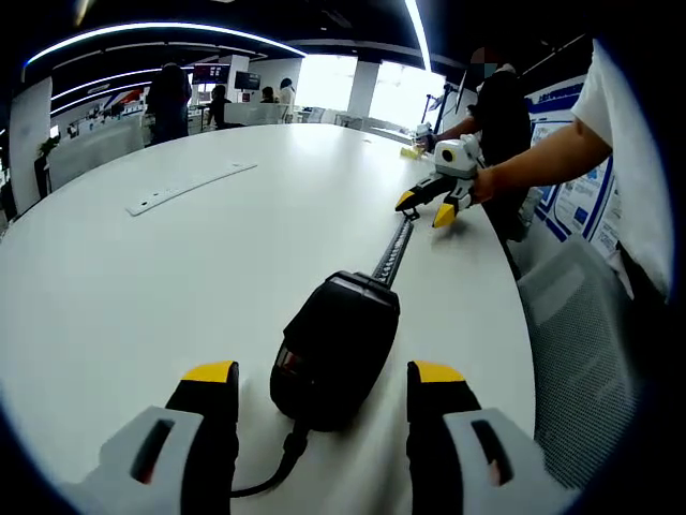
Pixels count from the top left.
If I'm looking through this camera, how far away is point [500, 185]? Round it.
=> 34 cm
Please tell me the depth of point [241, 323] as seen from the camera. Round it.
=> 16 cm
Determine the distance from point [480, 376] to point [384, 132]. Round it.
=> 350 cm
Can you tell how far point [470, 239] is from the camera? Round it.
=> 38 cm
nearer the camera? point [372, 391] or point [384, 132]
=> point [372, 391]
